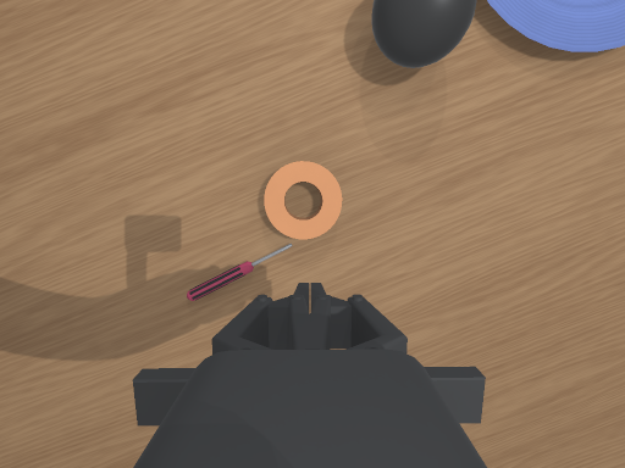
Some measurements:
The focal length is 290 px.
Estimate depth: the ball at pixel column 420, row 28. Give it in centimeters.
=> Depth: 19.0 centimeters.
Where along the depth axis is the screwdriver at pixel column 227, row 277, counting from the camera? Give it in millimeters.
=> Maybe 260 millimeters.
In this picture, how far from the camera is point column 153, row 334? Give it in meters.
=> I'd say 0.275 meters.
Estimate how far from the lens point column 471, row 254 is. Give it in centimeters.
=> Roughly 28.2 centimeters from the viewpoint.
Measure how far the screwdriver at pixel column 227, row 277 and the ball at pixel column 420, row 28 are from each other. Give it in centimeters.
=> About 23.4 centimeters.
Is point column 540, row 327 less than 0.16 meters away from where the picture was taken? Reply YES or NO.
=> NO
